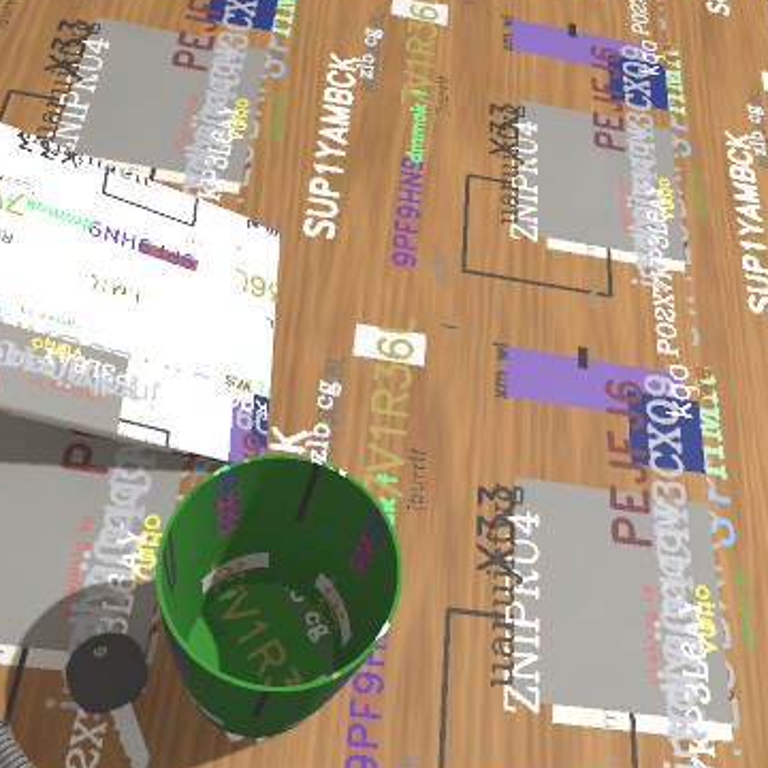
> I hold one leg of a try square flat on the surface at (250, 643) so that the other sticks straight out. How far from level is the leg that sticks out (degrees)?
90 degrees
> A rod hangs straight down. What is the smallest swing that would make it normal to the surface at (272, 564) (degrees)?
85 degrees
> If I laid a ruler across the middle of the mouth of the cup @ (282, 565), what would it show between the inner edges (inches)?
2 inches
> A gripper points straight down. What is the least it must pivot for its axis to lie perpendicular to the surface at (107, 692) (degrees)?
0 degrees
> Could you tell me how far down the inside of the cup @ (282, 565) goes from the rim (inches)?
3 inches
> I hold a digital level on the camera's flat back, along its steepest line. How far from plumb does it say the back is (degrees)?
59 degrees
